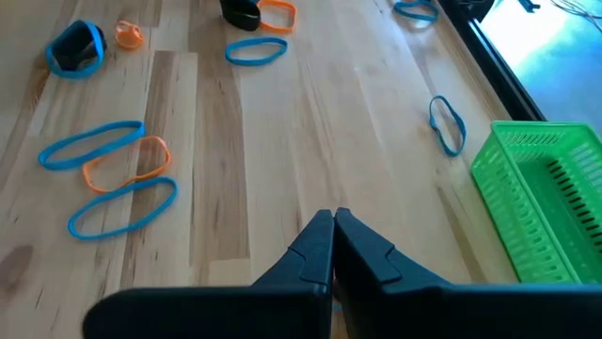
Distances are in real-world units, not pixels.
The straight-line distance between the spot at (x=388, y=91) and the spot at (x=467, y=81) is 5 inches.
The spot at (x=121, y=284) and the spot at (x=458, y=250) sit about 10 inches from each other.
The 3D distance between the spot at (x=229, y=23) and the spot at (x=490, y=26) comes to 97 inches.
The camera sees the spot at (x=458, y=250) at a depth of 10 inches.
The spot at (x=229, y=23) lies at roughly 14 inches from the camera.
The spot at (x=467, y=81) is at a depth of 15 inches.
